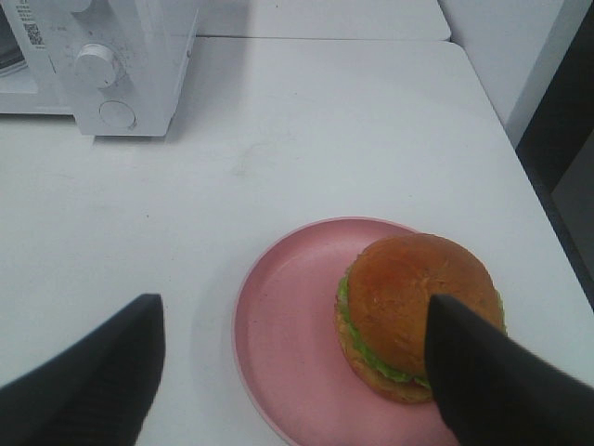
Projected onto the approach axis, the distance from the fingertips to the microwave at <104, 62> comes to 0.350 m.
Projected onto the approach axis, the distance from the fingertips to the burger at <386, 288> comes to 0.162 m.
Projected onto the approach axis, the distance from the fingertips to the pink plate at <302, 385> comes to 0.175 m.
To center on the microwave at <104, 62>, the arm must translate left.
